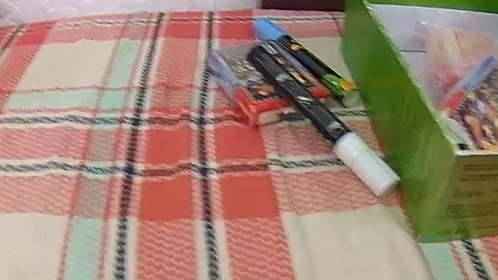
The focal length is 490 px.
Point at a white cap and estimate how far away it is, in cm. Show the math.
Pixel: (376, 175)
Opposite edges: (340, 138), (391, 190)
Size in pixels = sqrt((391 - 340)^2 + (190 - 138)^2) = 73 px
Real size: about 4.4 cm
Depth = focal length * real size / size in pixels = 490 * 4.4 / 73 = 29.5 cm
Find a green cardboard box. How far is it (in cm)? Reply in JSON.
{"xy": [456, 193], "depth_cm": 23.6}
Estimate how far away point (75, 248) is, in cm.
25.0
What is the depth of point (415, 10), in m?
0.38
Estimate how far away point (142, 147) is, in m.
0.31
